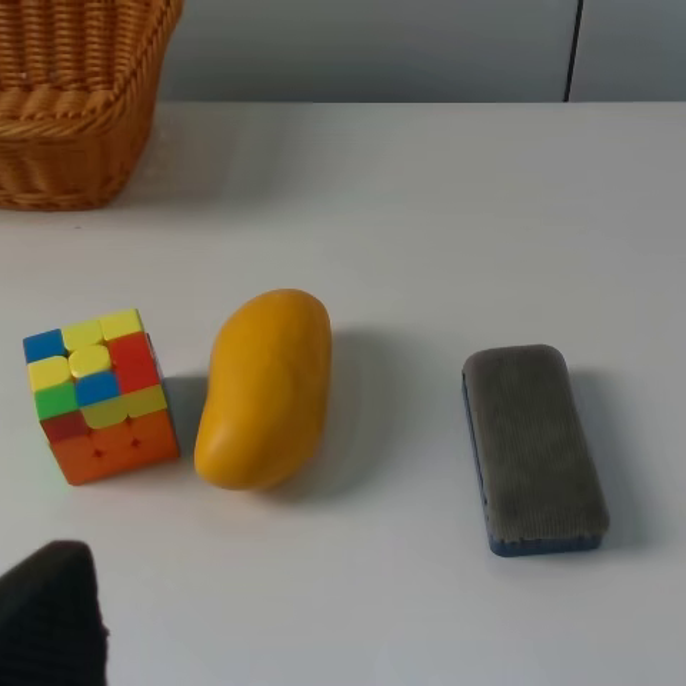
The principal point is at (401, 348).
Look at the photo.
Question: What are the coordinates, in inches, of the mango in a camera-centered frame with axes x right, y down, z forward?
Answer: (-2.4, 1.1, 15.6)

